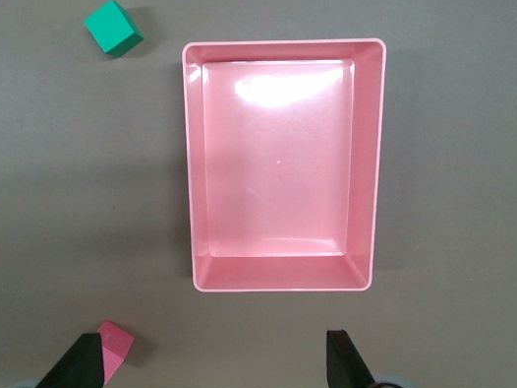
Would you mind estimating how wide the open pink bin at x=373, y=166 is? I need it in inches. My estimate is 9.6 inches.
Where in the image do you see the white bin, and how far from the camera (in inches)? I can't see the white bin here.
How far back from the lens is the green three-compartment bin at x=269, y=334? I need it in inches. I don't see any green three-compartment bin in this image.
